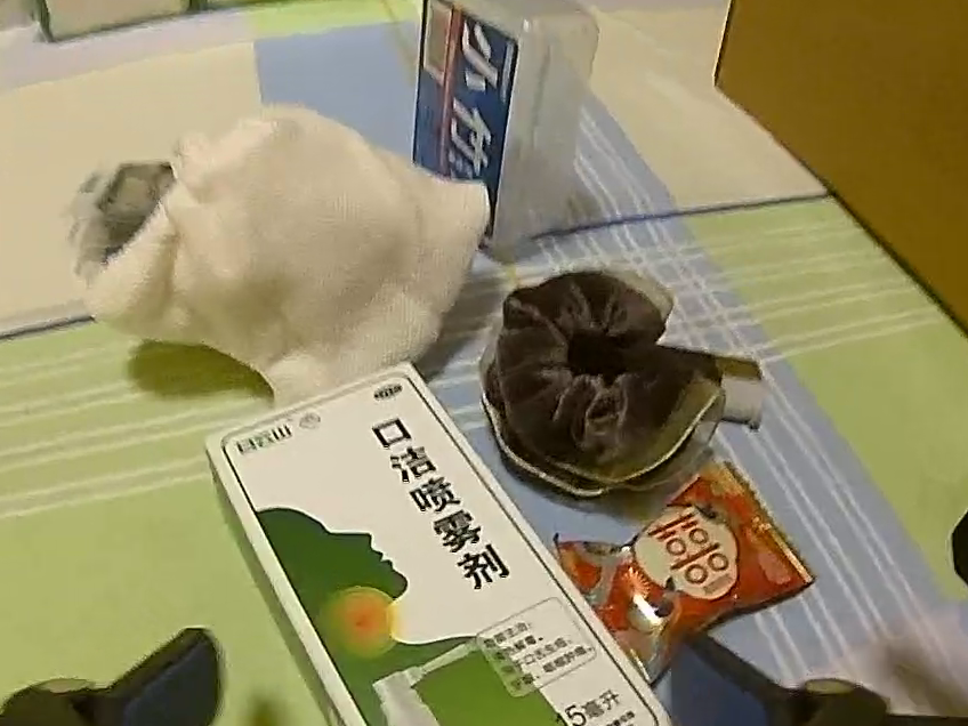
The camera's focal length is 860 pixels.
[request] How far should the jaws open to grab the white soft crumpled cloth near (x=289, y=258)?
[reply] approx. 72 mm
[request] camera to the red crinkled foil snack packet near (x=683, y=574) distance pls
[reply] approx. 196 mm
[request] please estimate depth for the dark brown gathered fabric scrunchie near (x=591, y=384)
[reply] approx. 213 mm
